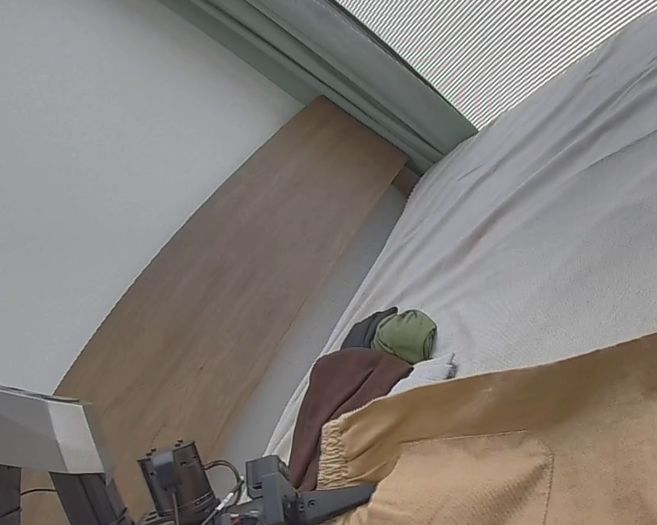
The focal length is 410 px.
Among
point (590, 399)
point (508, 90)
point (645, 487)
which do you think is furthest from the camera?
point (508, 90)

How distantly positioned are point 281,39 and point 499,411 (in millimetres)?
1403

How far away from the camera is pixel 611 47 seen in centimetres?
77.0

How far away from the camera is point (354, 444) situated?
35.4cm

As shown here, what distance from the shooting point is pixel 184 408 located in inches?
36.69

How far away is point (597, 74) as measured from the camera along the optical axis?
0.715 meters

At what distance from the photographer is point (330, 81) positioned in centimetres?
139.6

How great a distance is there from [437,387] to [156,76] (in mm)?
1428

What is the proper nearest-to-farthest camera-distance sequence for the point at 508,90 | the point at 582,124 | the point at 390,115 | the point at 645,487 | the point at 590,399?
the point at 645,487 < the point at 590,399 < the point at 582,124 < the point at 508,90 < the point at 390,115

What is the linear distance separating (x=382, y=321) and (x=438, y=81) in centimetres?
102.2

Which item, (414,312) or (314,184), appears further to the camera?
(314,184)

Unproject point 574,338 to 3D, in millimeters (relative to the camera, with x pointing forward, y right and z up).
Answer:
(313, 211, -61)

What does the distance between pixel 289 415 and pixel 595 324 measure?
738 millimetres

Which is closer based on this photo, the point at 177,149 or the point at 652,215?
the point at 652,215

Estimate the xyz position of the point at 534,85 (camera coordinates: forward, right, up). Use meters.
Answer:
(1.152, 0.594, 0.573)

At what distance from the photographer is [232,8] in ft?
4.416

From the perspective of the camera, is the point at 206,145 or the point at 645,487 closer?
the point at 645,487

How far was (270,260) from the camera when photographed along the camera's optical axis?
3.815 ft

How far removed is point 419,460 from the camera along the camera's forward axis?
0.308m

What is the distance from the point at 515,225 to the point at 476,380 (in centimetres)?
34.6

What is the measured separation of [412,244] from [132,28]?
1.270 meters

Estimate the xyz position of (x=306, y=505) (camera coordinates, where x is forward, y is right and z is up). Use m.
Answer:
(0.332, -0.029, -0.209)

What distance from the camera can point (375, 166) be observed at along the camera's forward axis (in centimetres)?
143.4
